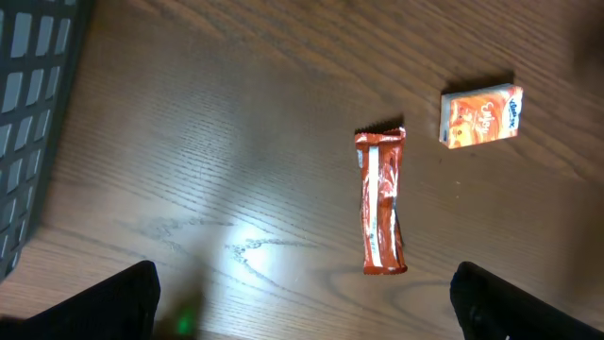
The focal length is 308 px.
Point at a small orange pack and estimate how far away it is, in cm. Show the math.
Position in the image: (479, 115)
Endpoints: (476, 89), (486, 142)
Size in pixels = √((486 − 476)² + (142 − 89)²) = 54 px
Physical size ≈ 5.4 cm
Distance from the camera = focal length × physical size / size in pixels = 308 × 5.4 / 54 = 30.8 cm
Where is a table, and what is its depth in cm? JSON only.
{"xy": [236, 142], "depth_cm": 31.4}
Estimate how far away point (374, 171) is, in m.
0.323
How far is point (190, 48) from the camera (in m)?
0.280
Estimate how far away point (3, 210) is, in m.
0.234
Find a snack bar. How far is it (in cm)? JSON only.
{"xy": [381, 204], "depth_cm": 33.8}
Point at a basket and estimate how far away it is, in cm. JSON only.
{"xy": [27, 94], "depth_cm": 20.8}
